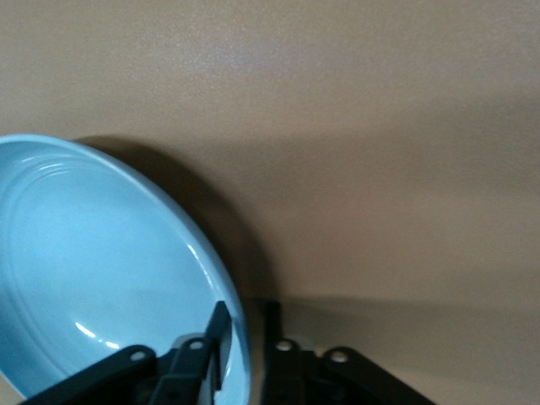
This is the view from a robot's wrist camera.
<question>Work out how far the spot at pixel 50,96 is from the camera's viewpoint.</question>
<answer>0.160 m</answer>
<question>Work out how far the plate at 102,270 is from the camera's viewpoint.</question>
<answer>0.180 m</answer>
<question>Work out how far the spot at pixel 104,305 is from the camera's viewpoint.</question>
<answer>0.189 m</answer>
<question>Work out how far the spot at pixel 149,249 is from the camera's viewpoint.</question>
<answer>0.162 m</answer>
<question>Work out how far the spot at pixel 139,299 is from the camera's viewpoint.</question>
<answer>0.177 m</answer>
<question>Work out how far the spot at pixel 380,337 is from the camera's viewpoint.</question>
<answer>0.143 m</answer>
